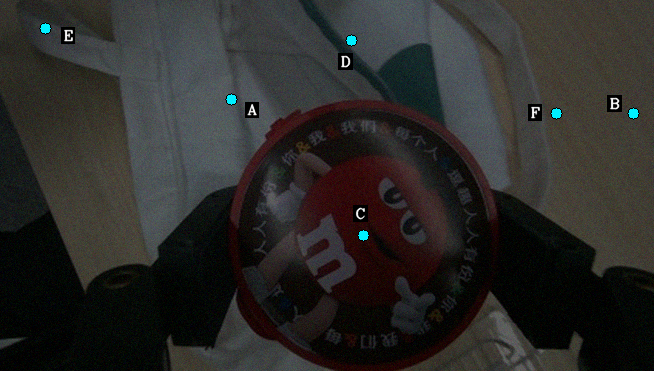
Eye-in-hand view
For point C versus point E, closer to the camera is point C.
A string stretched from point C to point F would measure 311 mm.
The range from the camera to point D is 252 mm.
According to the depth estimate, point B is 307 mm from the camera.
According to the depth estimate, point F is 303 mm from the camera.
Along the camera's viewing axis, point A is 274 mm out.
